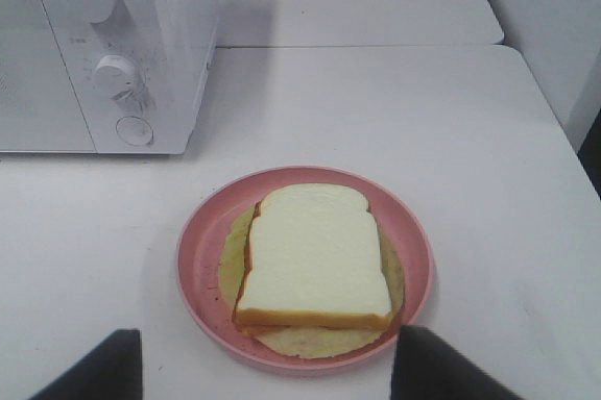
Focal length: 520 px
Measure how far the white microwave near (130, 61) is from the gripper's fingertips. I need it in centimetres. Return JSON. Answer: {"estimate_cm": 40.1}
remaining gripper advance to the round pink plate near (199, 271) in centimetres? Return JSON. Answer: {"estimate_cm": 30.0}
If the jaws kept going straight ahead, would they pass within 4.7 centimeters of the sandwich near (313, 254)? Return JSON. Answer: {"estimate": false}
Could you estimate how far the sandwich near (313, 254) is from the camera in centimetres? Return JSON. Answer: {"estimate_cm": 39.8}
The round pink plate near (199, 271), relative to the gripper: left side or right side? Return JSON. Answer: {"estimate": "left"}
